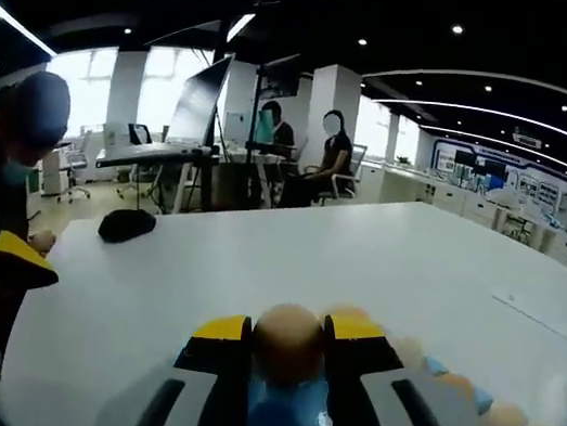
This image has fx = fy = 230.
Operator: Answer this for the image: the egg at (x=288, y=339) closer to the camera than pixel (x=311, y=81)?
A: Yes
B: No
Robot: A
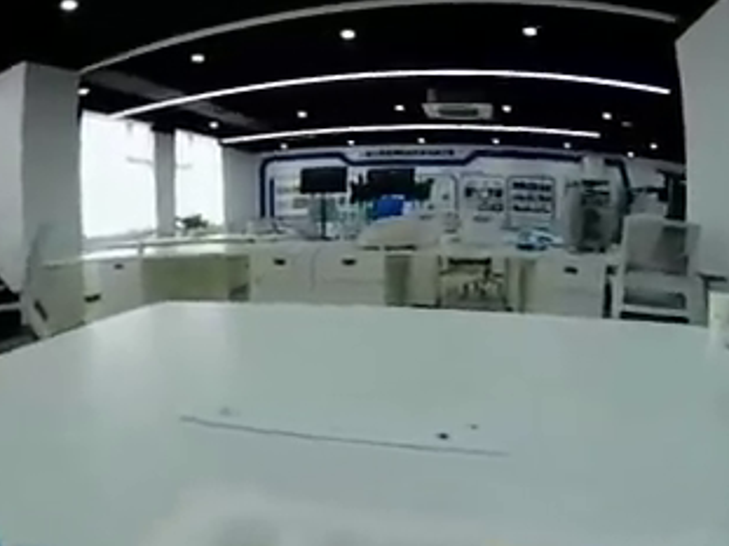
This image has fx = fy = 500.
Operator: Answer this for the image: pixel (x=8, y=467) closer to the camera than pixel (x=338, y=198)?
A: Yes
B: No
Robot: A
